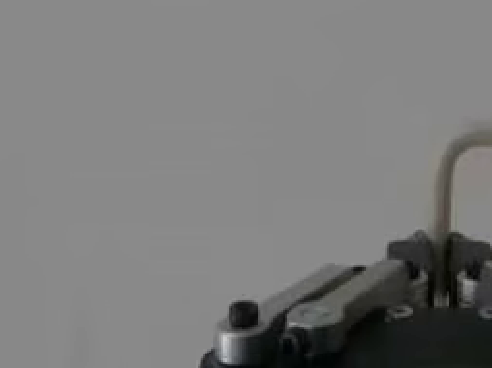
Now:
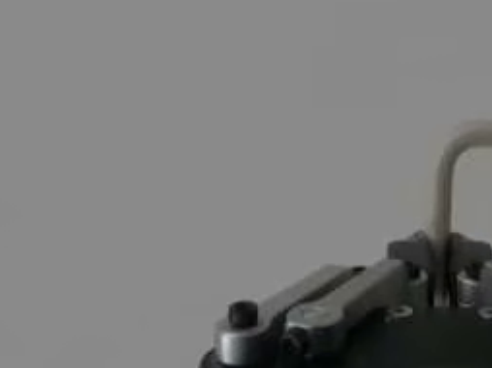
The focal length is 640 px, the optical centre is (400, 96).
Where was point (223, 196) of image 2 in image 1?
[292, 52]
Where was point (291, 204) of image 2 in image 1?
[359, 63]
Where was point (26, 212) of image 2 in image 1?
[98, 60]
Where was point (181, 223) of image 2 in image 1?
[249, 78]
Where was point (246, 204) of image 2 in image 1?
[314, 61]
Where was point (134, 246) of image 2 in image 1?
[202, 99]
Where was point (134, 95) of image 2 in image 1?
out of view
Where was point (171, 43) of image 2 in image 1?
out of view
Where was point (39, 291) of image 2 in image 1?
[107, 139]
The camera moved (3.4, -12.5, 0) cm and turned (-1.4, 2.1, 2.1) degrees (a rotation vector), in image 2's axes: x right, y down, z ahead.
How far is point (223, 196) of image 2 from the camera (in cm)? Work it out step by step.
Match in image 1: (292, 52)
Lens distortion: small
Corrected for the turn = (292, 52) rotated by (1.4, -2.1, -2.1) degrees = (266, 40)
Shift in y = 40 − 196 = -156 px
Pixels from centre = 40 − 96 = -56 px
Depth = (focal length × move down − pixels from centre × move ahead) / shift = (640 × (-12.5) − (-56) × 0) / (-156) = (-8000 − 0) / (-156) = -8000 / (-156) = 51.3 cm
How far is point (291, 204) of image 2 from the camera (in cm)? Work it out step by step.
Match in image 1: (359, 63)
Lens distortion: small
Corrected for the turn = (359, 63) rotated by (1.4, -2.1, -2.1) degrees = (334, 49)
Shift in y = 49 − 204 = -155 px
Pixels from centre = 49 − 96 = -47 px
Depth = (focal length × move down − pixels from centre × move ahead) / shift = (640 × (-12.5) − (-47) × 0) / (-155) = (-8000 − 0) / (-155) = -8000 / (-155) = 51.6 cm
